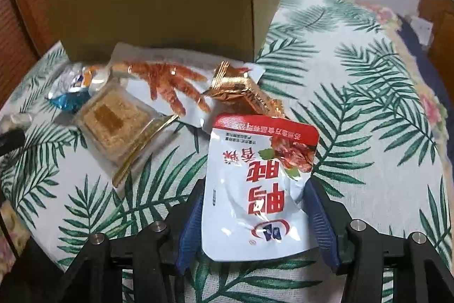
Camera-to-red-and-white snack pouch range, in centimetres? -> 11.9cm
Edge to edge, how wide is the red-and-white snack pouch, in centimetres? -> 5.1cm
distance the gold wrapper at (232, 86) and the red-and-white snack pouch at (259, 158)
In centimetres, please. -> 5.0cm
